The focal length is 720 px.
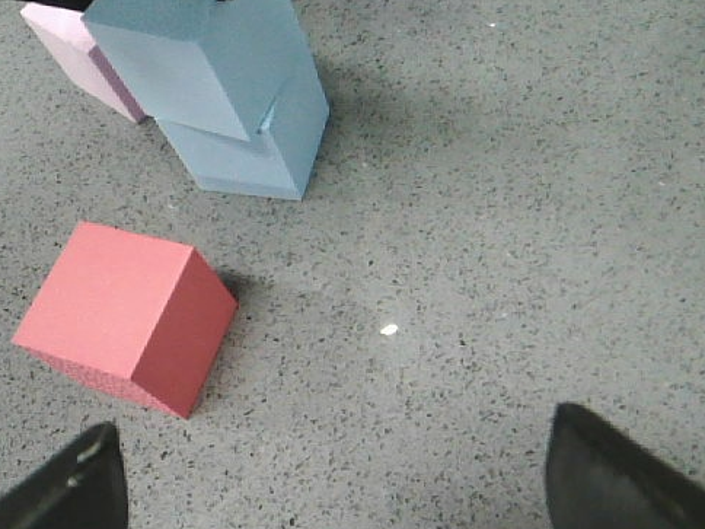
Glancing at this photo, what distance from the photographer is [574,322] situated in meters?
0.322

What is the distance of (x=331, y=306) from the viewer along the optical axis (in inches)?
13.62

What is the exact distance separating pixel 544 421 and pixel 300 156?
0.173 meters

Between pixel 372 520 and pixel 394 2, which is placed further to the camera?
pixel 394 2

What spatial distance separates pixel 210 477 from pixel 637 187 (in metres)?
0.240

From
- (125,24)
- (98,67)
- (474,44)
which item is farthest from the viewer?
(474,44)

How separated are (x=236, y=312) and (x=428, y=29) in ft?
0.654

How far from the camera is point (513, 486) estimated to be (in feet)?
0.965

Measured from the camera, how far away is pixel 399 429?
31.3cm

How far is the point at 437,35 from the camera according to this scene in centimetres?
41.5

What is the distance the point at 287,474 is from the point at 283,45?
0.190 meters

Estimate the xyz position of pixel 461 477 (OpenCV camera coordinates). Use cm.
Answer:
(4.5, 8.8, 29.9)

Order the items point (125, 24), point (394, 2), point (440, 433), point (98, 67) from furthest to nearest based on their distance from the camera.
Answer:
point (394, 2) → point (98, 67) → point (440, 433) → point (125, 24)

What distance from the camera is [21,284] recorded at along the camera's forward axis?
386 mm

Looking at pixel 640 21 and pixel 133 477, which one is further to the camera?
pixel 640 21

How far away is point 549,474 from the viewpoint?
0.380 ft

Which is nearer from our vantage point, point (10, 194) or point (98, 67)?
point (98, 67)

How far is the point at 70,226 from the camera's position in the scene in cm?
39.8

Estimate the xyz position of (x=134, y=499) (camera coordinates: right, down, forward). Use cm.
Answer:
(-9.8, 10.5, 31.9)

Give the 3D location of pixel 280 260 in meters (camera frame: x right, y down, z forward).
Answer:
(-0.037, -0.002, 0.364)

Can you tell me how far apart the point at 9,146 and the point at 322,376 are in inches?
10.01

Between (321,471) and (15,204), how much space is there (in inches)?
9.58

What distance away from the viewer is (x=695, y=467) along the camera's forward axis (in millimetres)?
286
